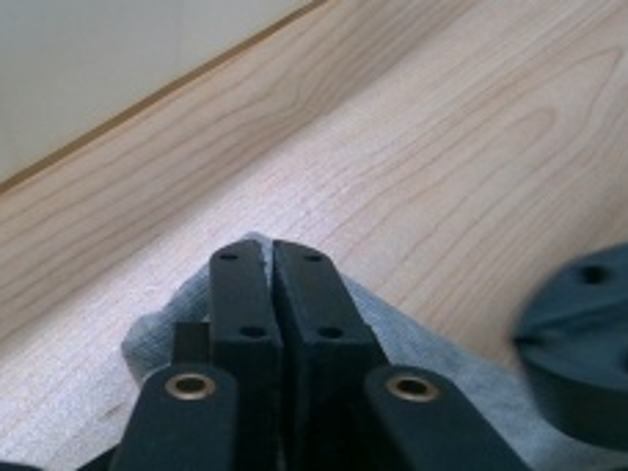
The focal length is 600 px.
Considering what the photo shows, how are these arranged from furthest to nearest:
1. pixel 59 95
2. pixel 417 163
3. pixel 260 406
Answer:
pixel 417 163
pixel 59 95
pixel 260 406

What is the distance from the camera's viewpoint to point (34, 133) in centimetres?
14.4

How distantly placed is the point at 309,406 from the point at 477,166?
0.131 meters

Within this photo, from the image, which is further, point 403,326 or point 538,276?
point 538,276

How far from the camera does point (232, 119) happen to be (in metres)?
0.181

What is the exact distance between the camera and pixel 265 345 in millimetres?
66

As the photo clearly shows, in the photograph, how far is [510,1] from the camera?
0.797 ft

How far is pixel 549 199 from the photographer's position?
178mm

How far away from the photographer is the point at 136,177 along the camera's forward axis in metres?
0.161

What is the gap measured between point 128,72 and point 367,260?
82mm

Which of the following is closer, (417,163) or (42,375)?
(42,375)

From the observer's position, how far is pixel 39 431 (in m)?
0.114

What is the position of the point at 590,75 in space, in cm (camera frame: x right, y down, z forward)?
(9.0, -5.3, 21.8)

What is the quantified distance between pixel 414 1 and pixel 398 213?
106 millimetres

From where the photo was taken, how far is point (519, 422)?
0.400 feet

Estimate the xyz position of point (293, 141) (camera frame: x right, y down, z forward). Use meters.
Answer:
(-0.007, -0.027, 0.179)

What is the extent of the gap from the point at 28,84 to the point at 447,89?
13.0 cm
